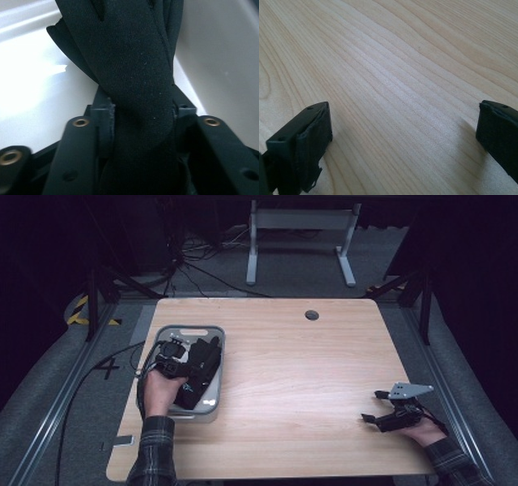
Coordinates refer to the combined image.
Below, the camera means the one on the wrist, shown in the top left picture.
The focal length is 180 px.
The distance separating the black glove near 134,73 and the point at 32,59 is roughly 106 mm.
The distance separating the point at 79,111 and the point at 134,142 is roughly 74 mm.
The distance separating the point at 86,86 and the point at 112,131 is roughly 74 mm.
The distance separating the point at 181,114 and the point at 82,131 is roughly 46 mm.
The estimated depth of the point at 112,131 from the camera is 85 mm.
